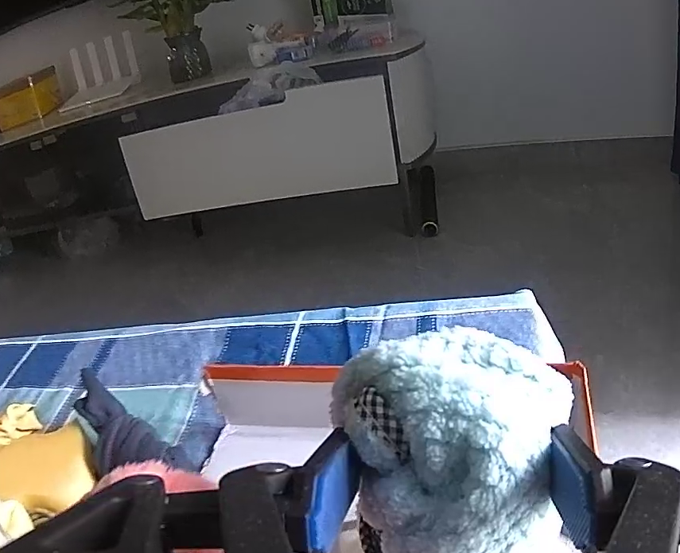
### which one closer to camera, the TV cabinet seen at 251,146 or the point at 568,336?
The point at 568,336 is closest.

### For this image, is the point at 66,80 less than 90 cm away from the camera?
No

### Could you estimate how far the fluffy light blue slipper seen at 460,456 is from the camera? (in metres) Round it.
0.11 m.

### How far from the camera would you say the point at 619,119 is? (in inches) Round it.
58 in.

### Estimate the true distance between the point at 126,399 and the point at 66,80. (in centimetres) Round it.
Around 150 cm, point to point.

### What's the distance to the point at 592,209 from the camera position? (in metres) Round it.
Estimated at 1.32 m.

